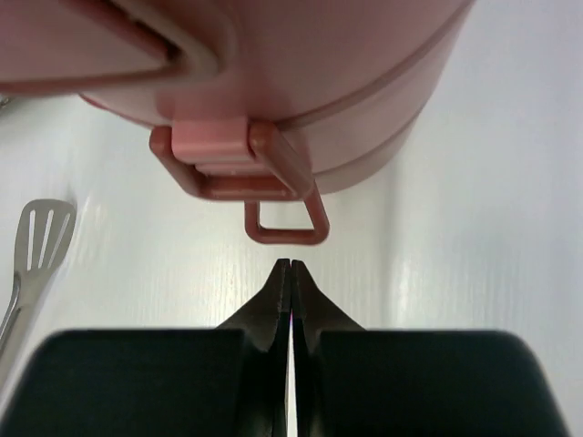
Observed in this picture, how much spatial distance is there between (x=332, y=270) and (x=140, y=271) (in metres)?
0.15

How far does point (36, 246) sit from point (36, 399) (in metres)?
0.29

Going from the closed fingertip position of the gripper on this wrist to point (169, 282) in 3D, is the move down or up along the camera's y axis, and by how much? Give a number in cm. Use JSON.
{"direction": "down", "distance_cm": 2.6}

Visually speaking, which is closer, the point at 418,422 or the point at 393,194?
the point at 418,422

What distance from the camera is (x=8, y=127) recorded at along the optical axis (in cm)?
30.1

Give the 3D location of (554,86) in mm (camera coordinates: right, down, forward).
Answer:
(166, -87, 227)

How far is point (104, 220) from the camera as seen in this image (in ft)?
0.92

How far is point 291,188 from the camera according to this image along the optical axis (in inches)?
4.01

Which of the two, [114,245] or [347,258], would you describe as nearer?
[347,258]

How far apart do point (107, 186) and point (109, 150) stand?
1.12 inches

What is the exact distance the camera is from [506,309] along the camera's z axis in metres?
0.23

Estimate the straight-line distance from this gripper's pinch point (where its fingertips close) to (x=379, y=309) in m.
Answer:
0.11

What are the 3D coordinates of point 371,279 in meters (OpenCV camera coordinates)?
(0.051, 0.039, 0.241)

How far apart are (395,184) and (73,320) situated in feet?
0.88

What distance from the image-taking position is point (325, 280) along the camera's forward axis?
247 millimetres

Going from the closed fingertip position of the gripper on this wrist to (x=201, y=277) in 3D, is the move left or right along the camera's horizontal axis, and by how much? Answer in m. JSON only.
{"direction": "left", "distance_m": 0.067}

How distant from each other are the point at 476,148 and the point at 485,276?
3.28 inches

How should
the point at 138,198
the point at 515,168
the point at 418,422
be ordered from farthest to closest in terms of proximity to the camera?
the point at 138,198 → the point at 515,168 → the point at 418,422

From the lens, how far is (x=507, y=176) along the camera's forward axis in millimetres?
229

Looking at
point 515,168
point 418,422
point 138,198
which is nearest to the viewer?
point 418,422

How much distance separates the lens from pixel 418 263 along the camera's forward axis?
236 millimetres

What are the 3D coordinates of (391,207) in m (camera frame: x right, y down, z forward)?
(0.065, -0.010, 0.241)

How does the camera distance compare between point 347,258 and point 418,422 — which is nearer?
point 418,422

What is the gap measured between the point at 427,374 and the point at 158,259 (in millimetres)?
265

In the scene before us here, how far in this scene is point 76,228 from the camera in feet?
0.93

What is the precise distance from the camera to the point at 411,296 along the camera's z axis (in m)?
0.24

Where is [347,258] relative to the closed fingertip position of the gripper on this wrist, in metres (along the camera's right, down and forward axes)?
(0.038, 0.005, 0.096)
